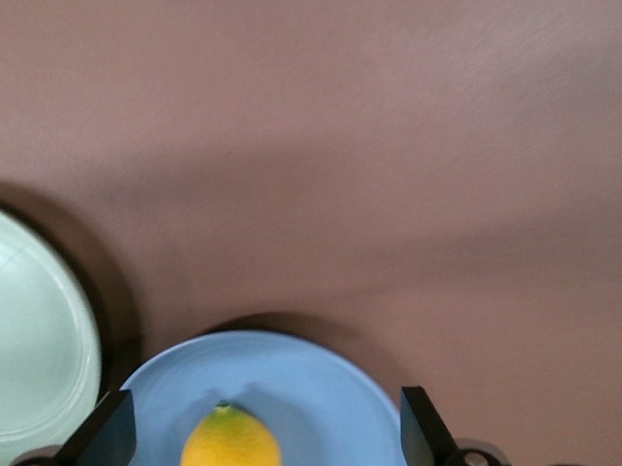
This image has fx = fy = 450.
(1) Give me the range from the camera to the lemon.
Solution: 251 mm
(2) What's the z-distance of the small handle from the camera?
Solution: This photo doesn't show any small handle.
